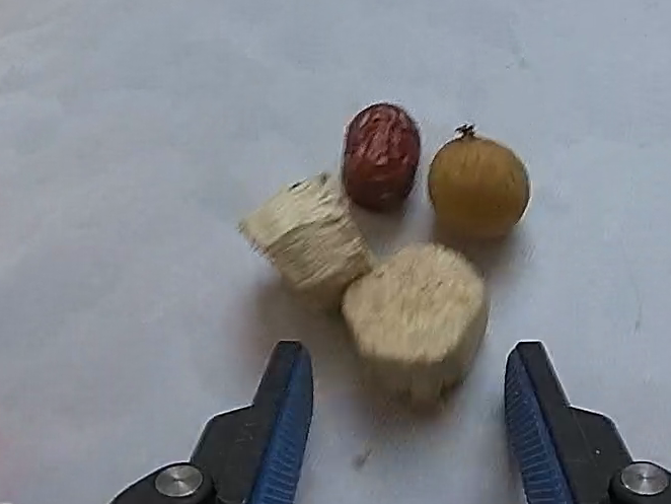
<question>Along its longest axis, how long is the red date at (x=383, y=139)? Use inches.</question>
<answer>Approximately 1.1 inches.</answer>
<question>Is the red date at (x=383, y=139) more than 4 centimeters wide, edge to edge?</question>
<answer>No.</answer>
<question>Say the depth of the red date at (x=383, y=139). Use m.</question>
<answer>Approximately 0.150 meters.</answer>
